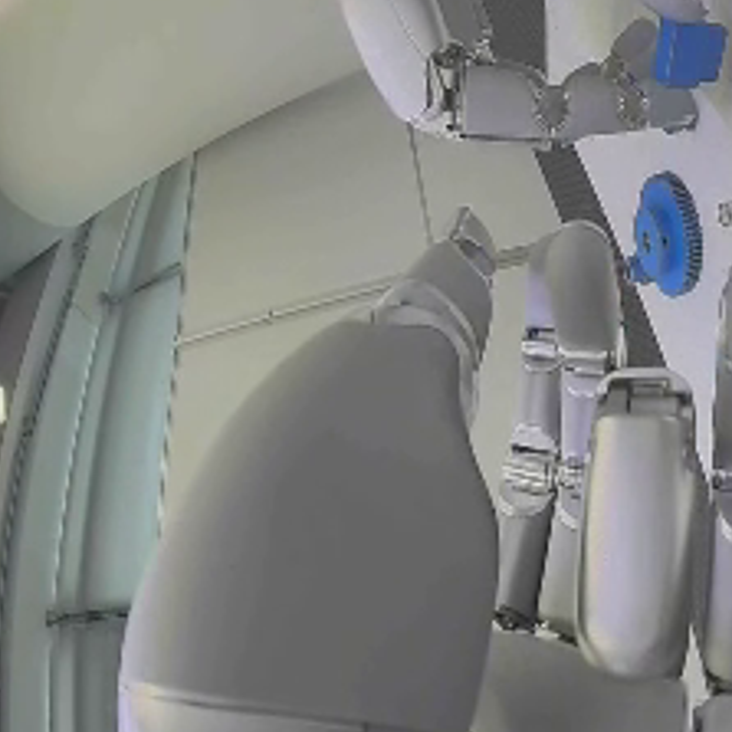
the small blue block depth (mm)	118
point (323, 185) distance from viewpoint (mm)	1455
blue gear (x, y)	(667, 228)
